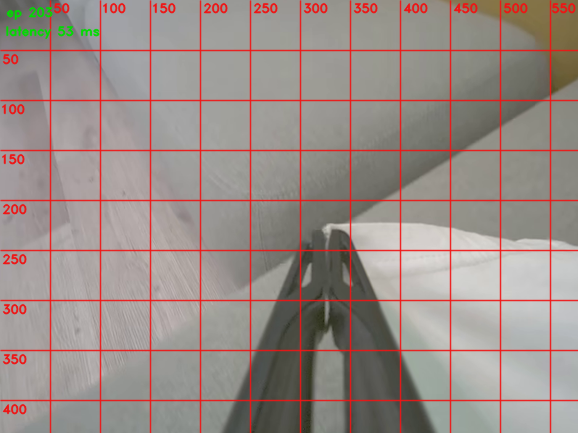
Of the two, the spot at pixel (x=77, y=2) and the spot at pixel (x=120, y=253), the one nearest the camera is the spot at pixel (x=120, y=253).
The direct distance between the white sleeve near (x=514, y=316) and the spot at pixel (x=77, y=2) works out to 1493 millimetres.
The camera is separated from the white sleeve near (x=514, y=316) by 173 millimetres.
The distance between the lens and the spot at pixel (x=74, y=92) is 1475 millimetres.
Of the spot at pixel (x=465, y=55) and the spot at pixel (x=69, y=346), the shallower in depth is the spot at pixel (x=465, y=55).
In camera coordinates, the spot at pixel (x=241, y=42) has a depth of 568 millimetres.
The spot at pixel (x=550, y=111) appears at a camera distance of 336 millimetres.
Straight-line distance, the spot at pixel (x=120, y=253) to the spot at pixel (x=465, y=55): 787 millimetres.
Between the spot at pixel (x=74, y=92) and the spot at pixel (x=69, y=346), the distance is 1161 millimetres.
